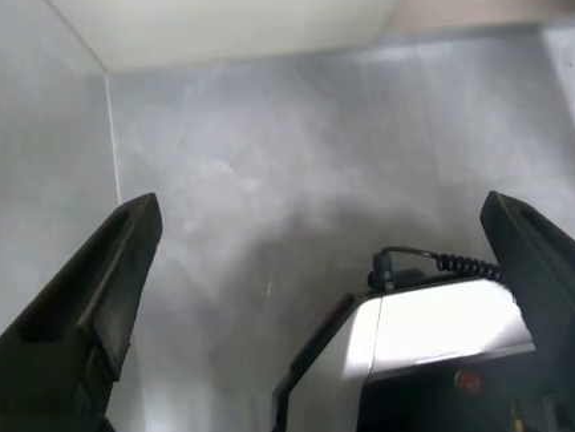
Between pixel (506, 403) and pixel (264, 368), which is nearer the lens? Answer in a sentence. Depth-wise, of pixel (264, 368) and pixel (506, 403), the nearer is pixel (506, 403).
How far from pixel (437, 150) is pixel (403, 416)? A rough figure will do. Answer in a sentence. Measured point to point, pixel (403, 416) and pixel (437, 150) are 0.46m apart.
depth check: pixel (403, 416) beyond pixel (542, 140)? No.
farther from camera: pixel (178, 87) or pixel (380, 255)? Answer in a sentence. Depth comparison of pixel (178, 87) and pixel (380, 255): the farther is pixel (178, 87).
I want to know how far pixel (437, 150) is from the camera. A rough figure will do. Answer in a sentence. The camera sees pixel (437, 150) at a depth of 0.77m.
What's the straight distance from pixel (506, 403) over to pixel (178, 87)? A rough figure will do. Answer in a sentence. As the crow flies, pixel (506, 403) to pixel (178, 87) is 0.66m.
